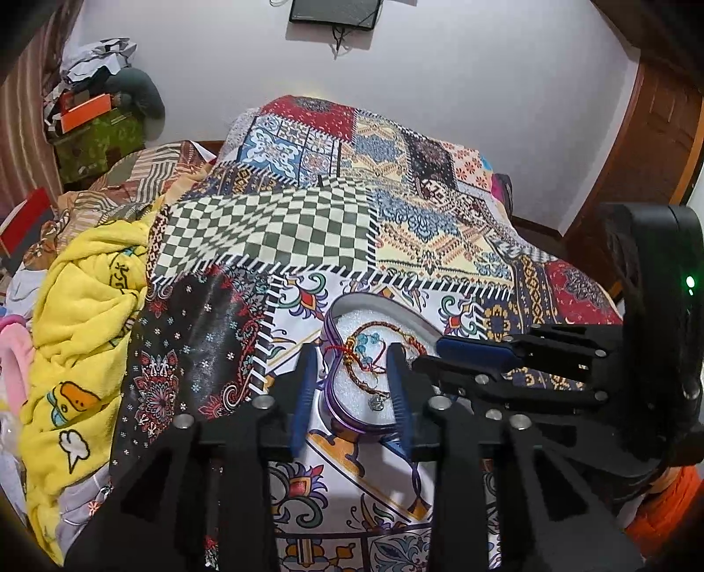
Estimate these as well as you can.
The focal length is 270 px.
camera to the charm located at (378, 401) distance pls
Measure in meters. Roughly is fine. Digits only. 0.15
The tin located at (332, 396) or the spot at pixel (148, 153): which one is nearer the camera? tin located at (332, 396)
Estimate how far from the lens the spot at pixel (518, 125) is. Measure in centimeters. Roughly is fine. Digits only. 123
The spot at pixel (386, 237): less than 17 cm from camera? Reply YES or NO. NO.
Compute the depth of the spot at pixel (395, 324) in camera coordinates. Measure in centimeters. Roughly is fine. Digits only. 20
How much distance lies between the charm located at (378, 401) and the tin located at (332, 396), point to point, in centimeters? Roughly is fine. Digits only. 3
